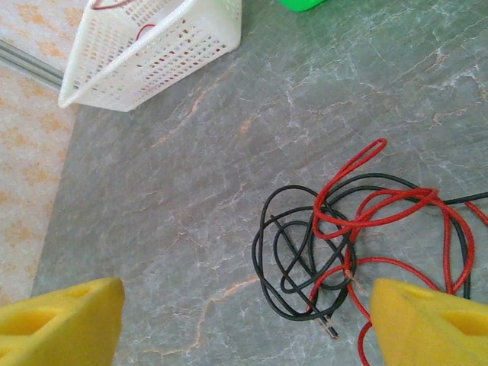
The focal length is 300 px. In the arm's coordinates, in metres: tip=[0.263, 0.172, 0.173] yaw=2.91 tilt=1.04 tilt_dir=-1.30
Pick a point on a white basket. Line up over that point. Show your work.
White basket: at (145, 46)
Going straight down, the gripper lands at: (392, 299)
Offset right in the picture ≈ -0.192 m
Offset up in the picture ≈ 0.277 m
Picture right, in the arm's axes = (cos(yaw), sin(yaw)) = (cos(2.91), sin(2.91)) = (-0.973, 0.230)
Picture up, in the arm's axes = (-sin(yaw), cos(yaw)) = (-0.230, -0.973)
Move = offset right × picture right + offset up × picture up = -0.192 × (-0.973, 0.230) + 0.277 × (-0.230, -0.973) = (0.123, -0.314) m
Goal = tip + move = (0.263, 0.172) + (0.123, -0.314) = (0.386, -0.142) m
Distance to move = √(0.123² + (-0.314)²) = 0.337 m
Lined up before the move (within 0.02 m)? 0.337 ≥ 0.02, so no
